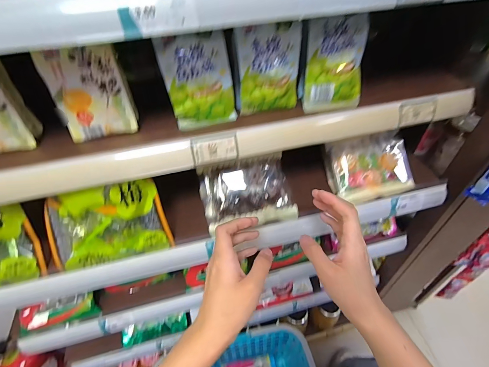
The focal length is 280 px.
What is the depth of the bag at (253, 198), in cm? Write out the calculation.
Edges: (202, 202), (287, 184)
Real size ≈ 14.8 cm
Apparent size = √((287 − 202)² + (202 − 184)²) = 87 px
Distance from the camera = focal length × real size / apparent size = 280 × 14.8 / 87 = 47.6 cm
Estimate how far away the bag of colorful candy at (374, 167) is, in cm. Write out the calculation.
Edges: (326, 176), (407, 156)
Real size ≈ 16.1 cm
Apparent size = √((407 − 326)² + (176 − 156)²) = 83 px
Distance from the camera = focal length × real size / apparent size = 280 × 16.1 / 83 = 54.3 cm
